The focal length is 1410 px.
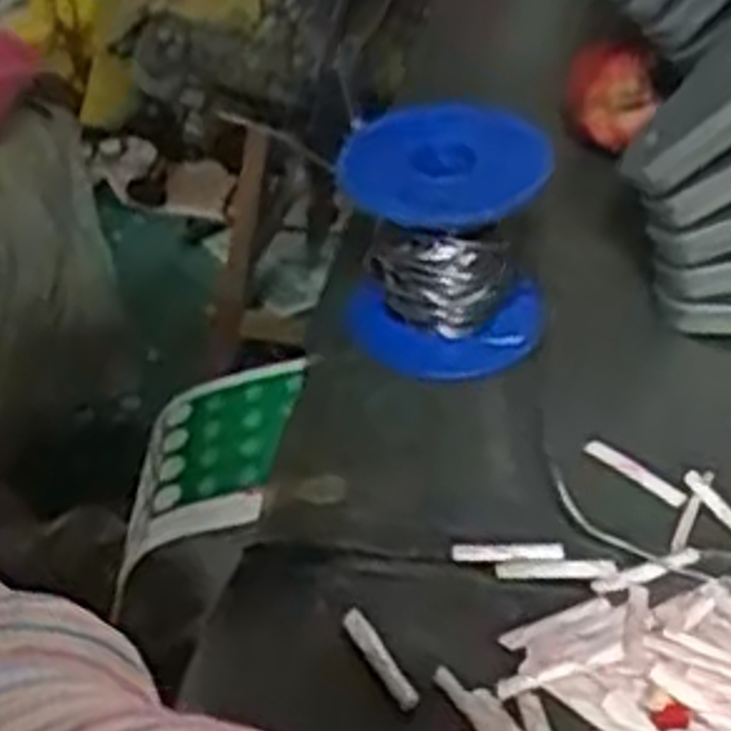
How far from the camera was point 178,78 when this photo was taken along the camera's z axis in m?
1.207

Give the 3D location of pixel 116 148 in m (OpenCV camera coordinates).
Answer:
(-0.326, -0.284, 1.899)

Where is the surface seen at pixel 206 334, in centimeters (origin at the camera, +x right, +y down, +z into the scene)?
(-19.4, -3.7, 174.6)

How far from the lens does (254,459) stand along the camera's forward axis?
428 millimetres

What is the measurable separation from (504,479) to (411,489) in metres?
0.027

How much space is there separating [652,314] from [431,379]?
78 mm

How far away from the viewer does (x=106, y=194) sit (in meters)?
1.913

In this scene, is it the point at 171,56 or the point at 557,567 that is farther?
the point at 171,56

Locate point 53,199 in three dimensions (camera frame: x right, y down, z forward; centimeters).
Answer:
(-37.7, -20.1, 175.3)

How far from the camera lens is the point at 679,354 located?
18.11 inches

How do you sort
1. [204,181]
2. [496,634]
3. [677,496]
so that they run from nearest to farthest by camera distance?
1. [496,634]
2. [677,496]
3. [204,181]

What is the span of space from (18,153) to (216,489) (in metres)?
1.401

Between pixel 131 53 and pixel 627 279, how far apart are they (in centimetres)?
82.8

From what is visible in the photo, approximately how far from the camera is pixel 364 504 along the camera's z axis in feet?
1.301

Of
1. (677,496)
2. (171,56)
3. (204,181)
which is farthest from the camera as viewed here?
(204,181)

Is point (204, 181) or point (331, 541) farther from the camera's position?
point (204, 181)

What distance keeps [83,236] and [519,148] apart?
1397mm

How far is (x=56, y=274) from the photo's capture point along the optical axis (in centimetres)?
172.8

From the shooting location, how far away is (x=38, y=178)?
5.758ft

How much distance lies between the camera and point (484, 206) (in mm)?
412

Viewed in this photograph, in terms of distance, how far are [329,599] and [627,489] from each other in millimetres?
95

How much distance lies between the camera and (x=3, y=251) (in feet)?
5.250
